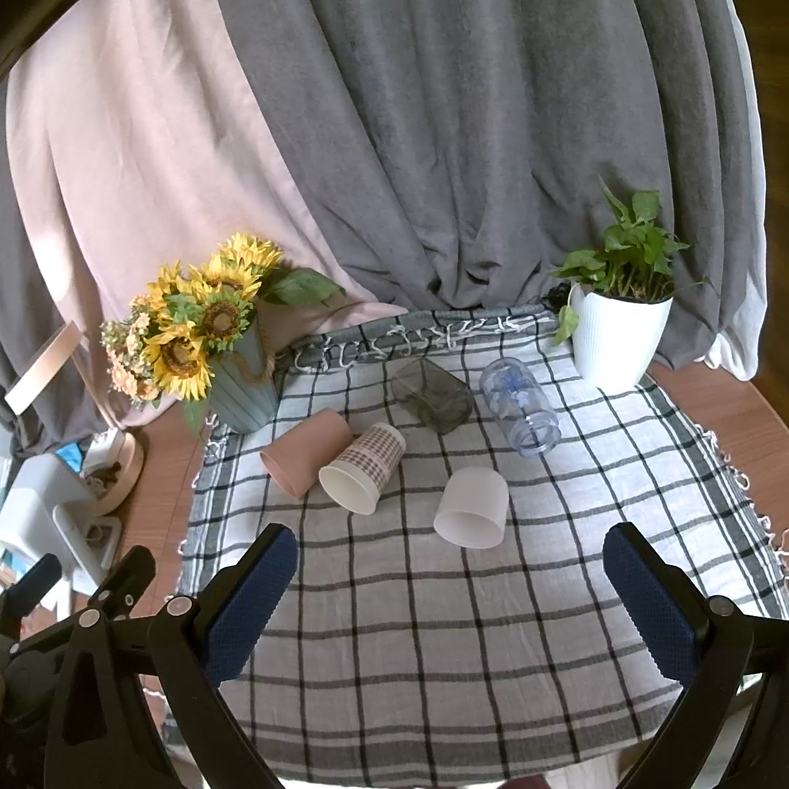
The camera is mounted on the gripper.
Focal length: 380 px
Which side of the checked paper cup at pixel (363, 467) is the sunflower vase on, left or right?
left
If the sunflower vase were in the middle of the frame, which direction, left or right, would the camera turn to put the checked paper cup at pixel (363, 467) there instead?
right
Between saying the white potted plant is on the photo's right and saying it is on the photo's left, which is the mistake, the first or the second?
the second
If the camera photo were rotated 180 degrees, which side of the white cup at pixel (473, 506) would the white potted plant appear on: right or left?
left
